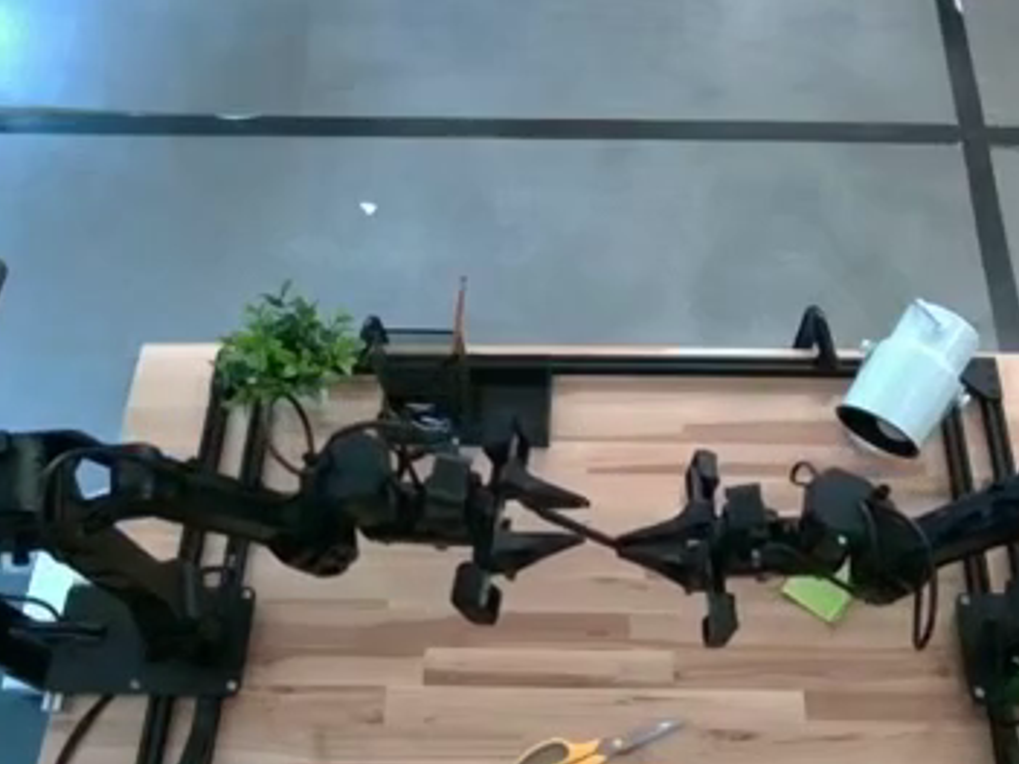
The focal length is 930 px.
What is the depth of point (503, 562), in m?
0.807
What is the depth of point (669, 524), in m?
0.854
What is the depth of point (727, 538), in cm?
83.7
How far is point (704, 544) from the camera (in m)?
0.860
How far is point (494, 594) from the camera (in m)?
0.828
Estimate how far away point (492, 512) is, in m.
0.832
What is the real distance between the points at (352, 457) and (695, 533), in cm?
31.9
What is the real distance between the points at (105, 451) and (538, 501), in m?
0.352
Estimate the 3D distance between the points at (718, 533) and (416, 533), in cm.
28.2
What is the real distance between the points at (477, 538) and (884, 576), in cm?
36.7
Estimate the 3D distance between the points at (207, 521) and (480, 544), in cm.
22.4
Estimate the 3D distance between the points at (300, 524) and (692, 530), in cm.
35.2
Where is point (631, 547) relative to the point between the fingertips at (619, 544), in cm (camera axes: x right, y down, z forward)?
1.0, 0.2, -0.7
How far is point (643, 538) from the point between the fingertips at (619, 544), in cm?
2.2
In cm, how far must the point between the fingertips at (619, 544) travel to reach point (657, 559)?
3.7
